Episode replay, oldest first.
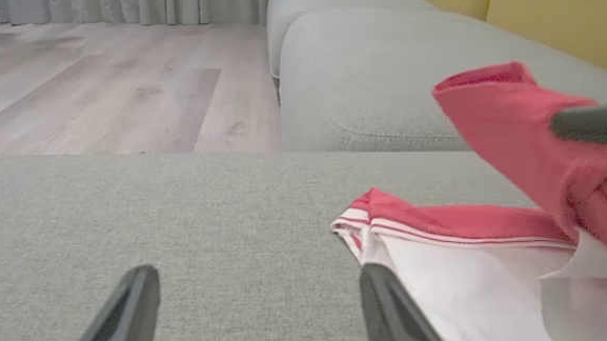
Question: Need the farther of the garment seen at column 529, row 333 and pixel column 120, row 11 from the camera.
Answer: pixel column 120, row 11

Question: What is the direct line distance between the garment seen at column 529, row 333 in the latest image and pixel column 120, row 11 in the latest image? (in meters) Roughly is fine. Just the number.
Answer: 3.80

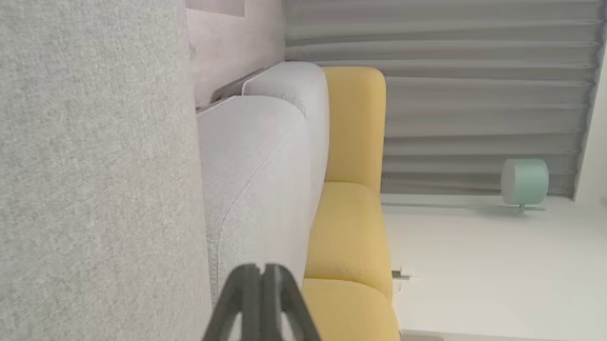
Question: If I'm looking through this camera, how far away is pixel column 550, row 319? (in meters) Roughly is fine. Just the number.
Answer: 2.11

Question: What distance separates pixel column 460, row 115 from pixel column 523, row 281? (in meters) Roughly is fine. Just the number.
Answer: 1.52

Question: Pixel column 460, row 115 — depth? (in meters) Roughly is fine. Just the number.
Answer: 3.68

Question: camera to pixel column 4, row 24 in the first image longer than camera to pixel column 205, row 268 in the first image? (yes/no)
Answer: yes

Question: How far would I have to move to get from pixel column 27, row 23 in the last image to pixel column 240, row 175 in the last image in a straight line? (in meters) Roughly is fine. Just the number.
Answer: 0.63

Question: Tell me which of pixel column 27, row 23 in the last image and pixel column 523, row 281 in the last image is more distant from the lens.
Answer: pixel column 523, row 281 in the last image

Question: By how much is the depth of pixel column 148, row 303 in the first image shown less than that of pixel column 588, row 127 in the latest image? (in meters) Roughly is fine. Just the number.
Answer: 3.50

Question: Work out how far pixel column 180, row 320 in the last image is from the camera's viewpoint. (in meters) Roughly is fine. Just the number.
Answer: 0.32

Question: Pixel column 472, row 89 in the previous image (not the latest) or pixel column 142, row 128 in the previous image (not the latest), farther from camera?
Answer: pixel column 142, row 128 in the previous image (not the latest)

